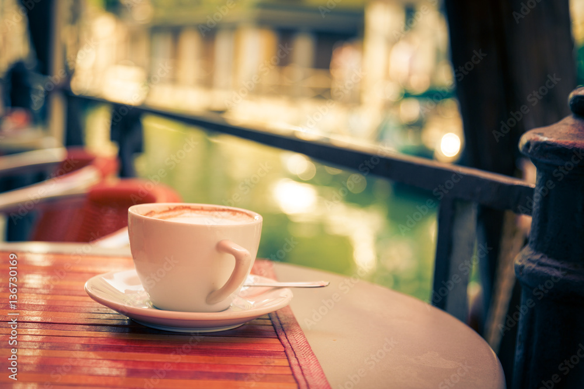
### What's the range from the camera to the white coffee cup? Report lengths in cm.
60.9

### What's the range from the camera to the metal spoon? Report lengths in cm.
66.7

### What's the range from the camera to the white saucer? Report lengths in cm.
60.6

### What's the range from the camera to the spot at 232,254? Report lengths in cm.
61.0

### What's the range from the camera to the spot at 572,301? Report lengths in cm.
69.1

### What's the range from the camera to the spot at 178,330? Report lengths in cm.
61.8

